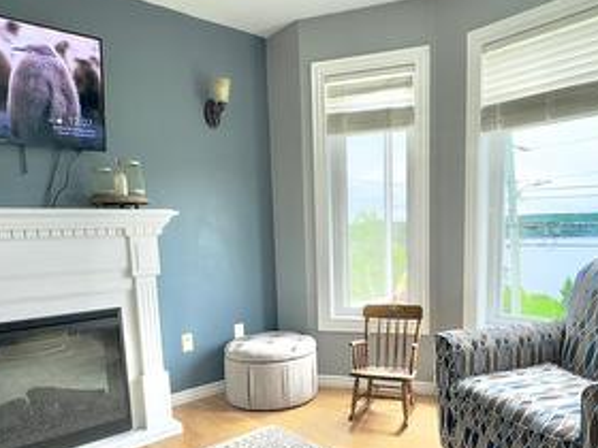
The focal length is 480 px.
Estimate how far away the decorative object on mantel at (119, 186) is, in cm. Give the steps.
Edges: (89, 197), (148, 197)
Physical size ≈ 31.4 cm
Size in the image = 148 − 89 = 59 px
Distance = focal length × physical size ÷ size in the image = 480 × 31.4 ÷ 59 = 255.5 cm
